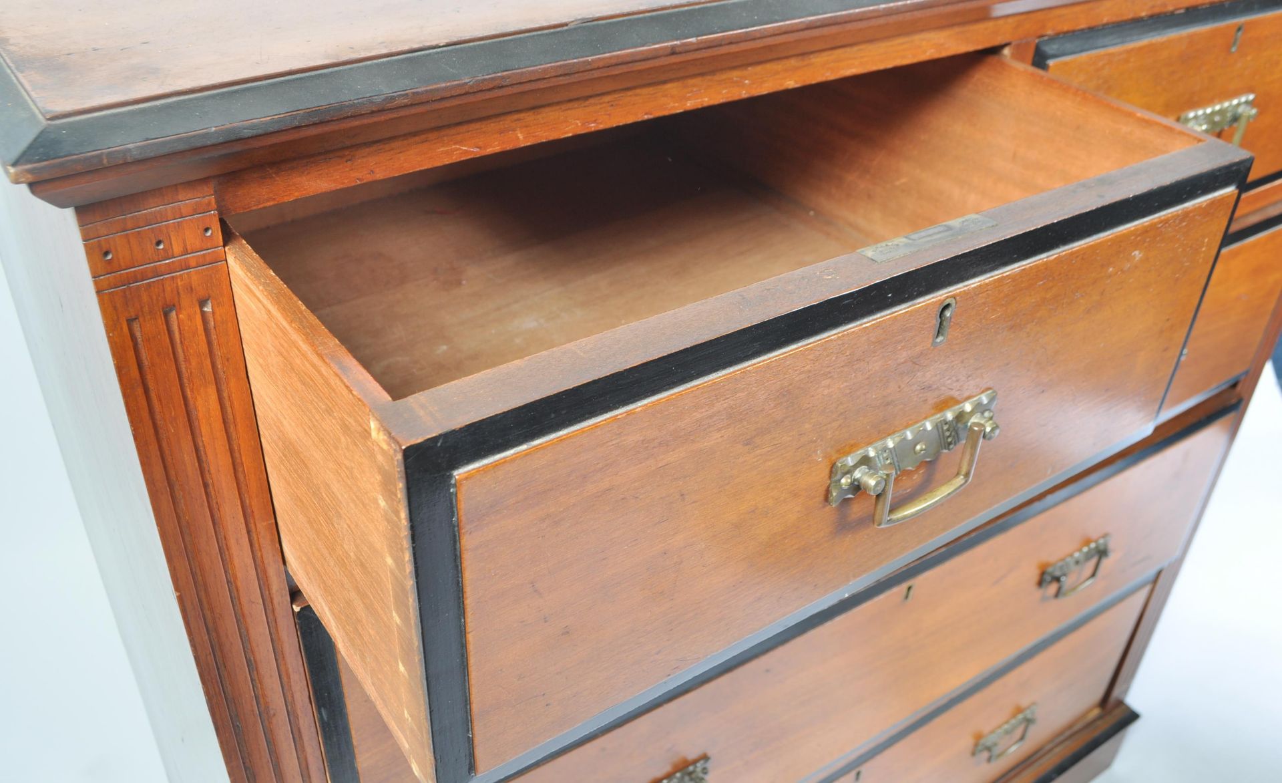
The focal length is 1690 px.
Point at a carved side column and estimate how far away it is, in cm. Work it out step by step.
Pixel: (205, 472)
Endpoints: (144, 194), (277, 779)
Size in pixels = √((277 − 144)² + (779 − 194)²) = 600 px
Real size ≈ 31.2 cm
Depth = focal length × real size ÷ size in pixels = 1690 × 31.2 ÷ 600 = 87.9 cm
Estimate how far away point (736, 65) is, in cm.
96.1
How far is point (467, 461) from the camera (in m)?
0.73
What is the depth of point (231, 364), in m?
0.86
